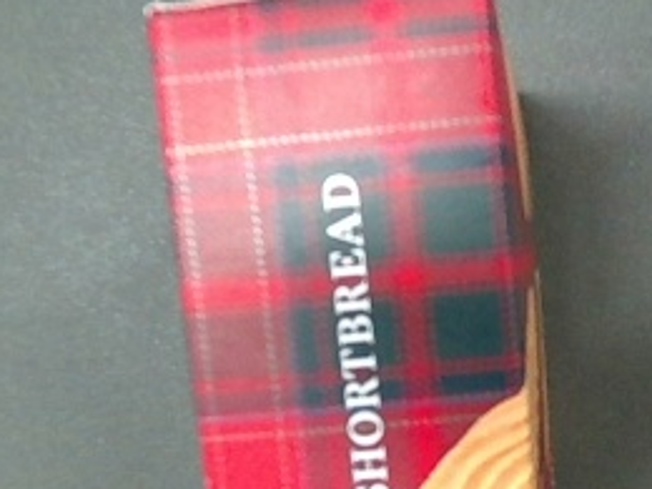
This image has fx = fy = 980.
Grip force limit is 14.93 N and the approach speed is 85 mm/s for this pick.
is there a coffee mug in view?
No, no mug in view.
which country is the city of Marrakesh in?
Marrakesh is in Morocco.
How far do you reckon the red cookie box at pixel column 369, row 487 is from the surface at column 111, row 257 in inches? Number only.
5.2
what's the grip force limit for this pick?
14.93 N
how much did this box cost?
I can't tell the price from the photo.
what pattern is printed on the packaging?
It has a tartan plaid pattern.
